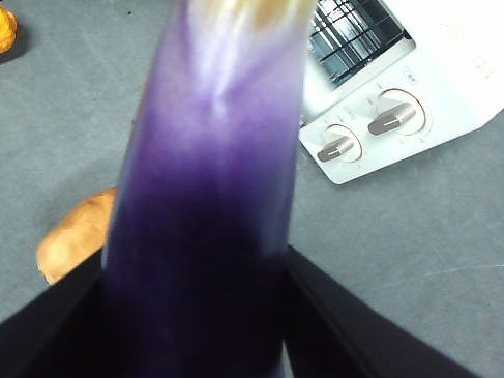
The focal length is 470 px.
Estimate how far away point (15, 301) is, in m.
0.374
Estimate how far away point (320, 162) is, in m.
0.448
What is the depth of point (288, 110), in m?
0.085
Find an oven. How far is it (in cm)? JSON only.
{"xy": [411, 55], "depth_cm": 30.3}
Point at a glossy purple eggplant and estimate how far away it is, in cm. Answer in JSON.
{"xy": [214, 191], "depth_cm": 8.0}
